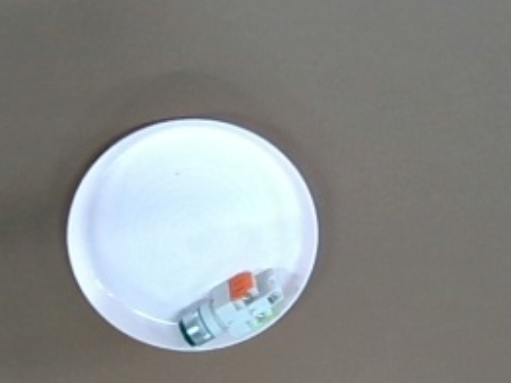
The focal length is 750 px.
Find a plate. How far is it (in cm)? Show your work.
Pixel: (193, 203)
Edges: (67, 235), (317, 235)
Size in pixels = 317 - 67 = 250 px
Actual size ≈ 18.6 cm
Distance from the camera = focal length * actual size / size in pixels = 750 * 18.6 / 250 = 55.8 cm
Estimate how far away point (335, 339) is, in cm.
61.9
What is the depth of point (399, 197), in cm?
56.9
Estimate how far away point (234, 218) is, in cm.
56.7
